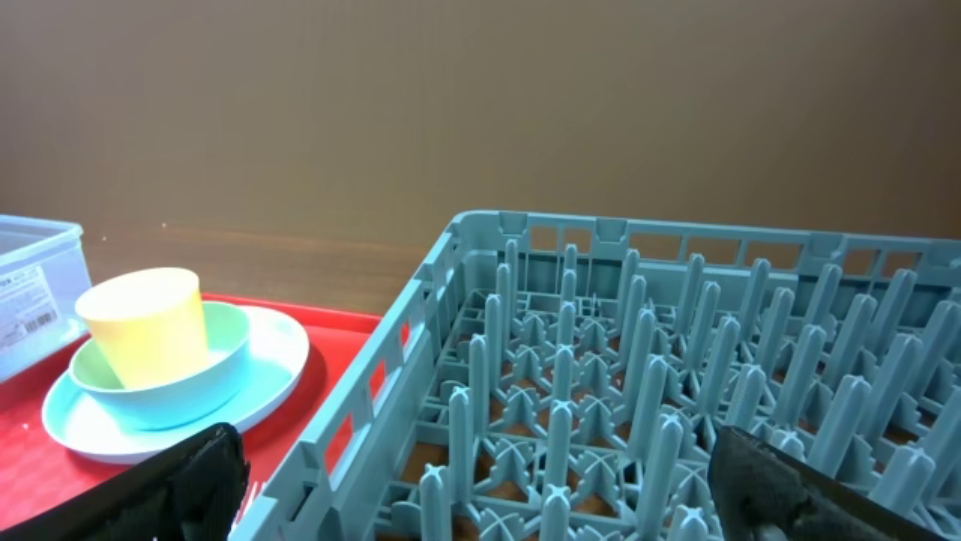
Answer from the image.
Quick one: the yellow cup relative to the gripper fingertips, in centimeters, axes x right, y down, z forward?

(-22.6, -0.8, 23.3)

